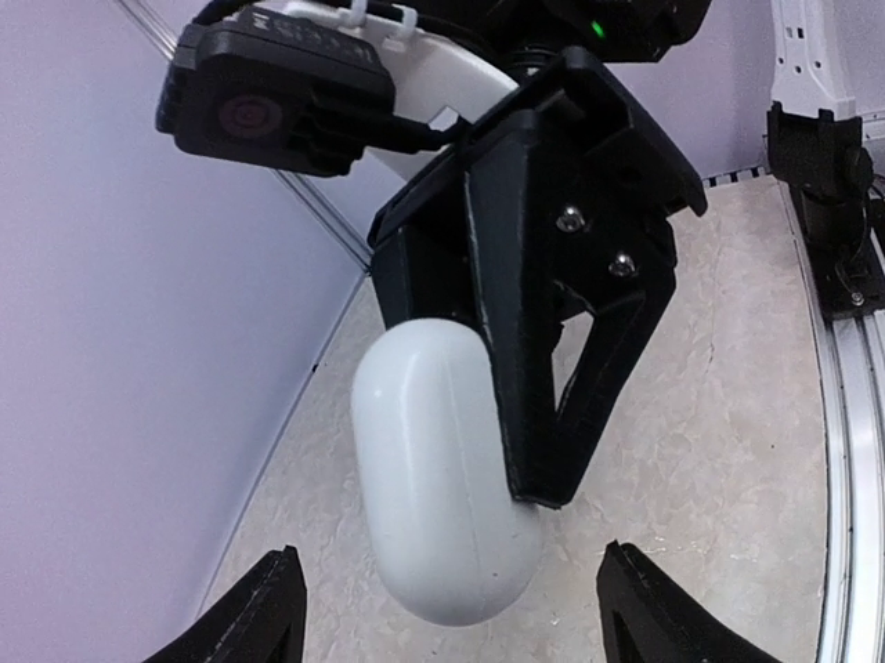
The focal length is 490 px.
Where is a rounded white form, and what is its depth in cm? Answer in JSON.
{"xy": [457, 546], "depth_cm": 8.6}
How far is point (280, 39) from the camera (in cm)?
8.9
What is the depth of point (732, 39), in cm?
42.9
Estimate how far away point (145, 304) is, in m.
0.62
